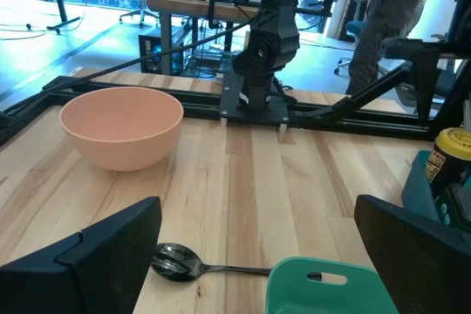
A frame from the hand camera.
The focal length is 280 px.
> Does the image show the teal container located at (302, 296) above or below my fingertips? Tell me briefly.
In the image, the teal container located at (302, 296) is below the fingertips.
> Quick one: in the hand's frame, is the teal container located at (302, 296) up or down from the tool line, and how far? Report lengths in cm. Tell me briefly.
13.8 centimetres down relative to the gripper axis.
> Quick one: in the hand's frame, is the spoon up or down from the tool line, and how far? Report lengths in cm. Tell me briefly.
12.4 centimetres down relative to the gripper axis.
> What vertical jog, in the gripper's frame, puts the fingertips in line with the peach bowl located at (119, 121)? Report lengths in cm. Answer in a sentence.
You'd move 3.4 centimetres down.
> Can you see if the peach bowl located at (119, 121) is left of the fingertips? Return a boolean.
True
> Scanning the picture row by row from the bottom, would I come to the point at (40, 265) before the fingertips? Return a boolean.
True.
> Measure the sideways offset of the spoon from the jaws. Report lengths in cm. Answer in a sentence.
It's 6.5 centimetres left.
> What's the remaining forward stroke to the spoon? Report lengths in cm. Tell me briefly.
Approximately 11.4 centimetres.
